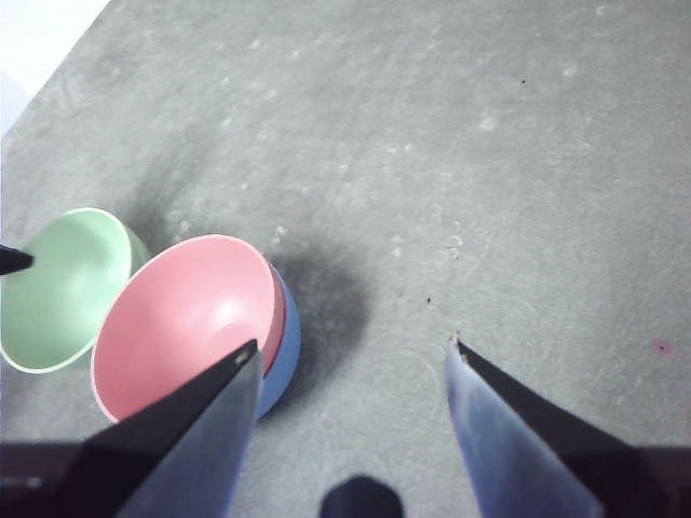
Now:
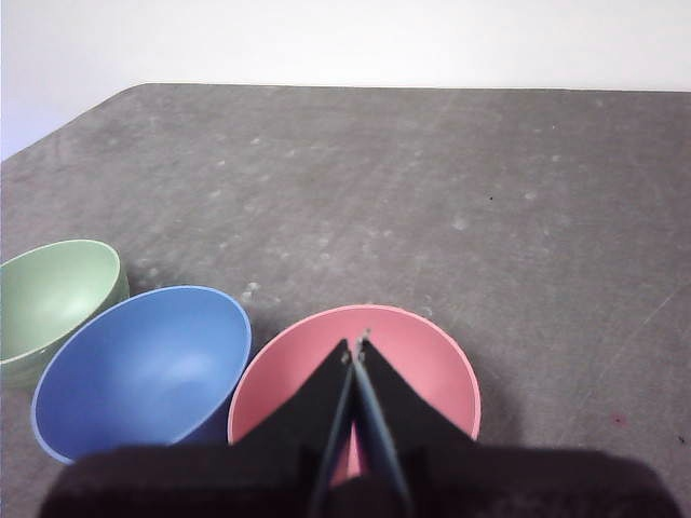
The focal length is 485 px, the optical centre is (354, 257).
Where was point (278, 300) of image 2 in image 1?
[305, 244]
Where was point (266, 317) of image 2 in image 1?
[296, 265]
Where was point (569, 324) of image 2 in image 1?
[612, 238]
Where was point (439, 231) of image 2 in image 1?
[465, 136]
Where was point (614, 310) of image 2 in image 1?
[665, 215]
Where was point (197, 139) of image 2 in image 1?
[195, 53]
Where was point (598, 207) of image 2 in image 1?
[652, 76]
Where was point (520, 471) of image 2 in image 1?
on the gripper
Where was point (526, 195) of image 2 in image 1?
[564, 71]
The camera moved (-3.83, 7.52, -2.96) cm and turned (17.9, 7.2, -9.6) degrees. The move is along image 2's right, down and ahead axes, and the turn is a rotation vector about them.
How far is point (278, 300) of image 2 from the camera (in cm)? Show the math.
Match in image 1: (305, 244)
Lens distortion: small
With the camera's turn undone = (305, 244) rotated by (-17.9, -7.2, 9.6) degrees = (229, 386)
Shift in y = 386 - 300 = 86 px
Pixels from centre = 386 - 257 = 129 px
Depth = (focal length · move down - pixels from centre · move ahead) / shift = (485 · 7.52 - 129 · (-2.96)) / 86 = (3647.2 - (-381.84)) / 86 = 4029.04 / 86 = 46.8 cm
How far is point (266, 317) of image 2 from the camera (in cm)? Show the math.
Match in image 1: (296, 265)
Lens distortion: small
With the camera's turn undone = (296, 265) rotated by (-17.9, -7.2, 9.6) degrees = (214, 408)
Shift in y = 408 - 317 = 91 px
Pixels from centre = 408 - 257 = 151 px
Depth = (focal length · move down - pixels from centre · move ahead) / shift = (485 · 7.52 - 151 · (-2.96)) / 91 = (3647.2 - (-446.96)) / 91 = 4094.16 / 91 = 45.0 cm
